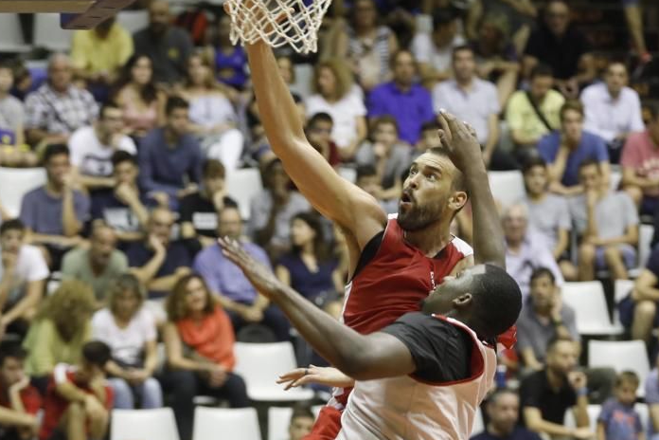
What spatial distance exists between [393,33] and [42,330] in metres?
4.72

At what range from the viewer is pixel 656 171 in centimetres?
1339

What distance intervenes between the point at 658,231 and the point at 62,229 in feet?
14.9

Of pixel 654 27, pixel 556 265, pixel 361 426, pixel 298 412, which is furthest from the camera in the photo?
pixel 654 27

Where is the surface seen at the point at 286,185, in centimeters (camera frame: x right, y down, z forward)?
(-31, -25, 1195)

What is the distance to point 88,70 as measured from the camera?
13.3 m

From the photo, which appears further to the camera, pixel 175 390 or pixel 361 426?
pixel 175 390

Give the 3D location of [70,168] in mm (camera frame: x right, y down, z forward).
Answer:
(-1832, -366, 11750)

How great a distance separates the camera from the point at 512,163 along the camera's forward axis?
13.2 metres

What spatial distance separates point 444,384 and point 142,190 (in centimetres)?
742

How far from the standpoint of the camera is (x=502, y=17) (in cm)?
1484

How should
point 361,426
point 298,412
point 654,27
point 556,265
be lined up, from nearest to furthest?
point 361,426, point 298,412, point 556,265, point 654,27

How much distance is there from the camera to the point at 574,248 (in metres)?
12.8

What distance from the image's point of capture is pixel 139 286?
35.7ft

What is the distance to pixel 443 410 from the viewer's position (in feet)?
16.7

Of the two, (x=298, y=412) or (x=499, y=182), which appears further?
(x=499, y=182)

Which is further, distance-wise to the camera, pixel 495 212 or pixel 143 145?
pixel 143 145

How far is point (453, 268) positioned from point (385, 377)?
101 cm

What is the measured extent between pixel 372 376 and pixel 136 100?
27.7ft

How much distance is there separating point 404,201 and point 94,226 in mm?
5934

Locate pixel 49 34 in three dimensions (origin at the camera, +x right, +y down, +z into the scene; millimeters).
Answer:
(-2347, -1554, 13909)

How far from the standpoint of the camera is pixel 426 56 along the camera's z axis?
1417cm

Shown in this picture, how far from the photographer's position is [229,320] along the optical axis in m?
11.3
